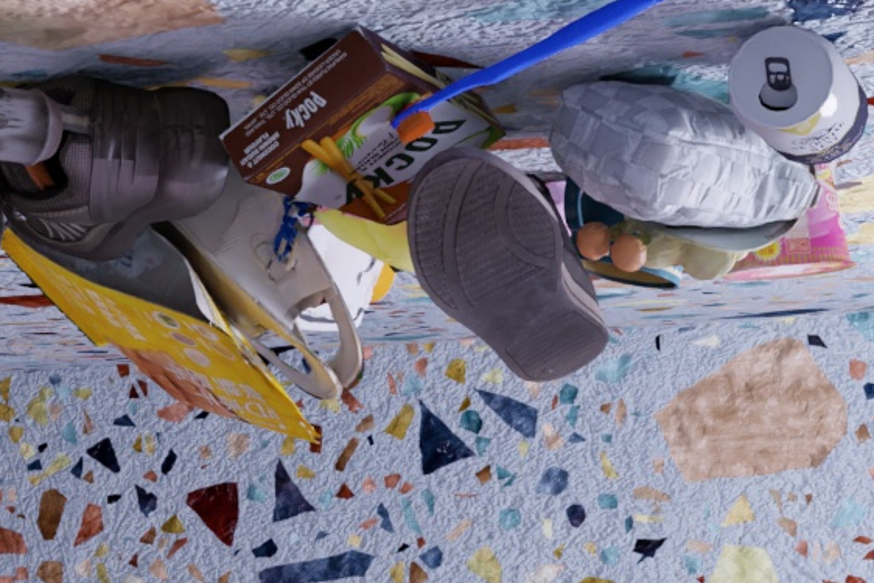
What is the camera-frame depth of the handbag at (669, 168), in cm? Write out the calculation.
Edge pixels: (566, 91), (769, 242)
True size across the line of sight ≈ 16.2 cm
Size in the image = √((769 − 566)² + (242 − 91)²) = 253 px
Focal length ≈ 1430 px
Depth = focal length × true size ÷ size in the image = 1430 × 16.2 ÷ 253 = 91.6 cm
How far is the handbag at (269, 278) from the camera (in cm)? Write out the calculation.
Edge pixels: (161, 226), (362, 370)
True size across the line of sight ≈ 18.2 cm
Size in the image = √((362 − 161)² + (370 − 226)²) = 247 px
Depth = focal length × true size ÷ size in the image = 1430 × 18.2 ÷ 247 = 105.4 cm
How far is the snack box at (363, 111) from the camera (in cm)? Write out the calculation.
Edge pixels: (282, 195), (449, 57)
True size across the line of sight ≈ 12.8 cm
Size in the image = √((449 − 282)² + (195 − 57)²) = 217 px
Depth = focal length × true size ÷ size in the image = 1430 × 12.8 ÷ 217 = 84.4 cm
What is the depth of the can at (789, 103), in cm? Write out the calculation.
Edge pixels: (729, 96), (866, 96)
True size across the line of sight ≈ 7.9 cm
Size in the image = 866 − 729 = 137 px
Depth = focal length × true size ÷ size in the image = 1430 × 7.9 ÷ 137 = 82.5 cm
